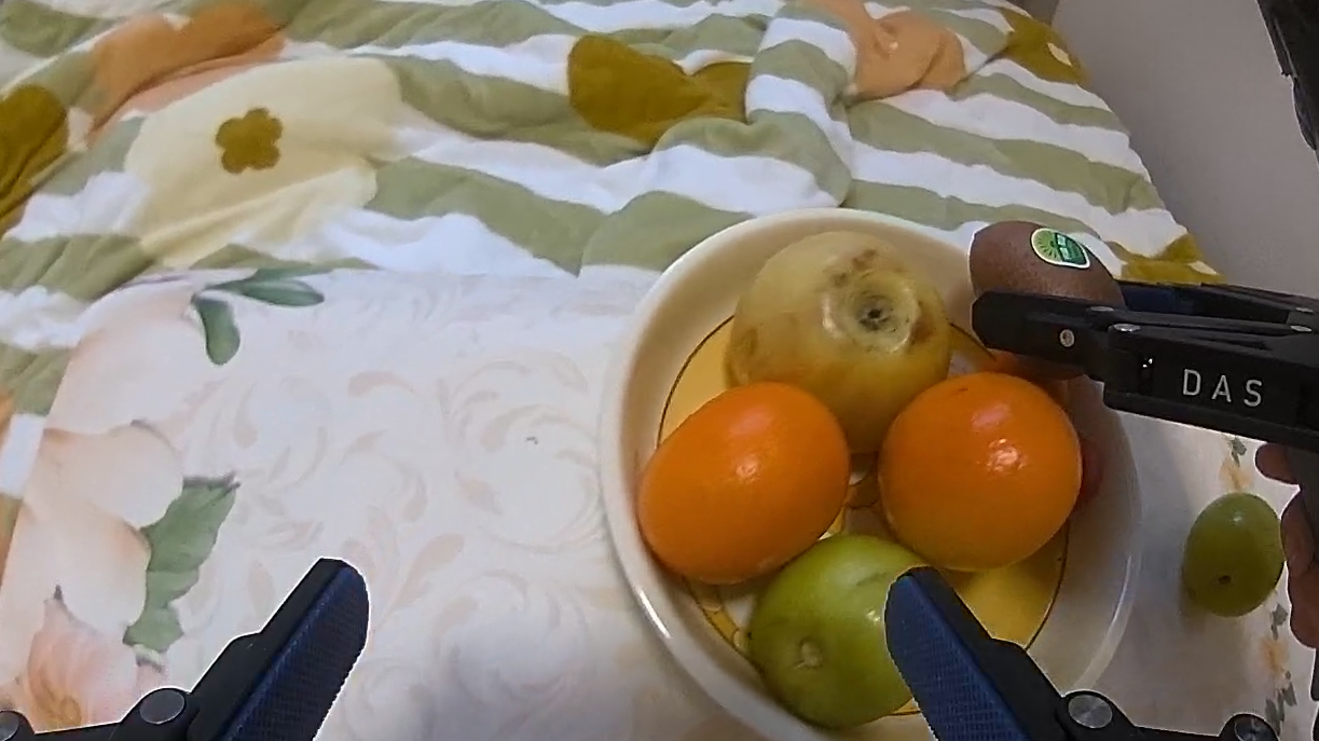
> Does the smaller orange at pixel (x=744, y=485) have a width larger than 3.2 inches? True or false?
false
> If I drew a straight line from the bowl at pixel (x=1062, y=602) to the big orange at pixel (x=978, y=461), how long would it be? Roughly is fine.
4 inches
> Now determine: the big orange at pixel (x=978, y=461) or the bowl, which is farther from the camera?
the bowl
